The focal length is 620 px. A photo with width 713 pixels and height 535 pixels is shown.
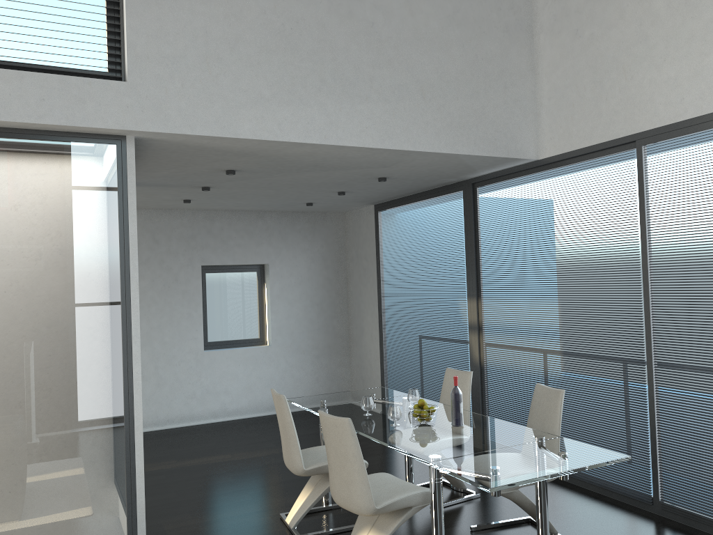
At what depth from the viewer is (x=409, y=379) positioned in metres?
7.30

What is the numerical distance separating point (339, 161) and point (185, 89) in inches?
58.3

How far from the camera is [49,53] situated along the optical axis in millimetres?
3782

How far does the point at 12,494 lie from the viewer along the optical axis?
3.60 metres

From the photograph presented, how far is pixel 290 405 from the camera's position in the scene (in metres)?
8.32

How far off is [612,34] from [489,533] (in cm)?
368

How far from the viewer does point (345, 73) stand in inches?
177

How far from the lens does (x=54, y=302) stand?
3732 millimetres

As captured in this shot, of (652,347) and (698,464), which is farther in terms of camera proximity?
(652,347)

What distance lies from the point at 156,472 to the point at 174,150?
3127 millimetres

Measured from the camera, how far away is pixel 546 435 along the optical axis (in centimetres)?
374

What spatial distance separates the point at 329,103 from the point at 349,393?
2492mm

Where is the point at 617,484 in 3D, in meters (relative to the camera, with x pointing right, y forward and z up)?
(1.96, 4.65, -1.63)

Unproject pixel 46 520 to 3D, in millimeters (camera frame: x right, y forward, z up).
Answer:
(-1843, 3669, -1500)

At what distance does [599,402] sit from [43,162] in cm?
426

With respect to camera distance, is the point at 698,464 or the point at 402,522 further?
the point at 698,464

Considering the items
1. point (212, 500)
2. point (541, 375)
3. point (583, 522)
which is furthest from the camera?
point (541, 375)

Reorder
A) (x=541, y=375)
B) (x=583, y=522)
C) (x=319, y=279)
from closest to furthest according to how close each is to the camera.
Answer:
1. (x=583, y=522)
2. (x=541, y=375)
3. (x=319, y=279)

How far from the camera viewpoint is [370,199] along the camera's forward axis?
294 inches

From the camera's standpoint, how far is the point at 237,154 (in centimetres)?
465

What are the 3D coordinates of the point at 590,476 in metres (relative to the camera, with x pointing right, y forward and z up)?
(1.86, 4.91, -1.66)

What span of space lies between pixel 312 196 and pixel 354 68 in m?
2.63
